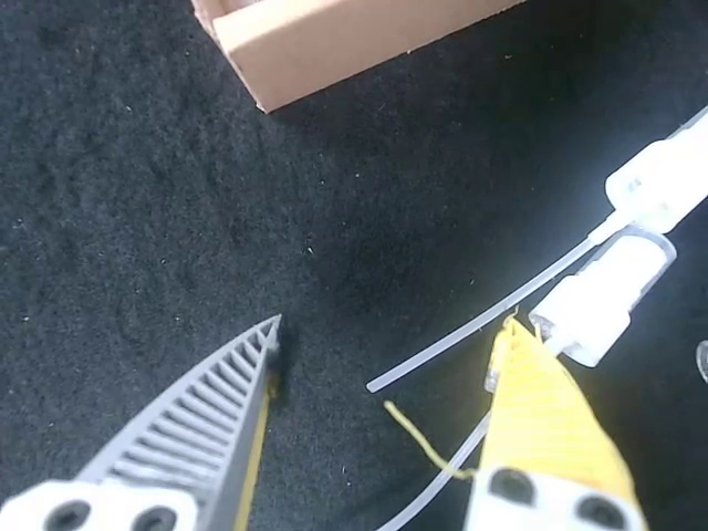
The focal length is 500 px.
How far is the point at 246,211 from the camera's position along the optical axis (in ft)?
0.56

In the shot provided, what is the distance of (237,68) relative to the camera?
133 millimetres

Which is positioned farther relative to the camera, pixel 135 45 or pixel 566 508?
pixel 135 45

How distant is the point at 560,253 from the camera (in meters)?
0.17

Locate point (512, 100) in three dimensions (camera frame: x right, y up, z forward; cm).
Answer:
(5.7, 5.3, 16.8)

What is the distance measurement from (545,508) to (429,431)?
95 millimetres

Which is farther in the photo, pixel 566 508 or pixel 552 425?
pixel 552 425

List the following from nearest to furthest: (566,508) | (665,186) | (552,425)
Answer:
(566,508), (552,425), (665,186)

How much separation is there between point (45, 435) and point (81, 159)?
0.310ft

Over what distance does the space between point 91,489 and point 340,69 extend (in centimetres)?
13.4

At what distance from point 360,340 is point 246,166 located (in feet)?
0.23

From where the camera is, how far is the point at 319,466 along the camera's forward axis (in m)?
0.17

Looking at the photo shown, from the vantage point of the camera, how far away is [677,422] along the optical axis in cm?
16.1

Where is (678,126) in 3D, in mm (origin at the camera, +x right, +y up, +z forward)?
(110, 44, 164)

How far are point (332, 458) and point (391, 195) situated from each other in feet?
0.29

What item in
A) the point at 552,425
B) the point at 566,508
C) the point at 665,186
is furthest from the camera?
the point at 665,186

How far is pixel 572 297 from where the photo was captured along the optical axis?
0.494 ft

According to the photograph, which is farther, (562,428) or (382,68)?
(382,68)

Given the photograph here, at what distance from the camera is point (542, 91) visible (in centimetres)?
16.7

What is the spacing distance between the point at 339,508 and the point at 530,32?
0.17m

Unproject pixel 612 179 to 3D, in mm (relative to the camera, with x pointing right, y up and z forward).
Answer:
(85, 25, 160)

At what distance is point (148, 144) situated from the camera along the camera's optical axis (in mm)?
173

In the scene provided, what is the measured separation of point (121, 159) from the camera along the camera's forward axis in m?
0.17
